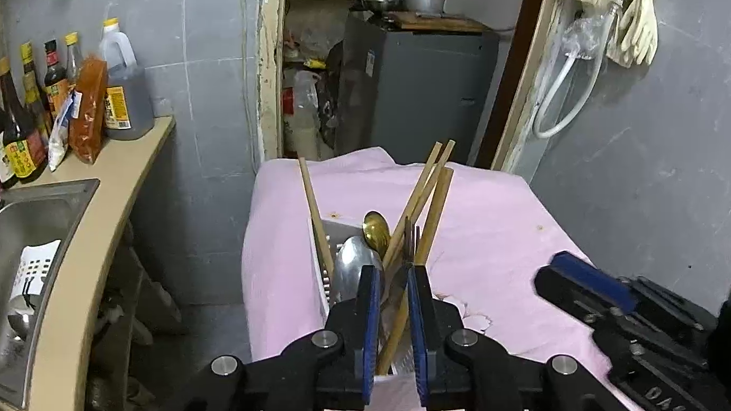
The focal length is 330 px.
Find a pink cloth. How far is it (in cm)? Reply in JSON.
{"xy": [496, 233], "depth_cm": 47.2}
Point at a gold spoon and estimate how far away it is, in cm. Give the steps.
Position in the image: (375, 229)
Edge pixels: (372, 211), (381, 257)
Apparent size = sqrt((381 - 372)**2 + (257 - 211)**2) = 47 px
Physical size ~ 3.5 cm
Distance from the camera = focal length * physical size / apparent size = 330 * 3.5 / 47 = 24.6 cm
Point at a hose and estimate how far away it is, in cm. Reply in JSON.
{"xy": [616, 1], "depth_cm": 52.9}
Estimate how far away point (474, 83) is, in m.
1.217
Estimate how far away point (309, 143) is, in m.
1.717
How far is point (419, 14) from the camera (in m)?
1.158
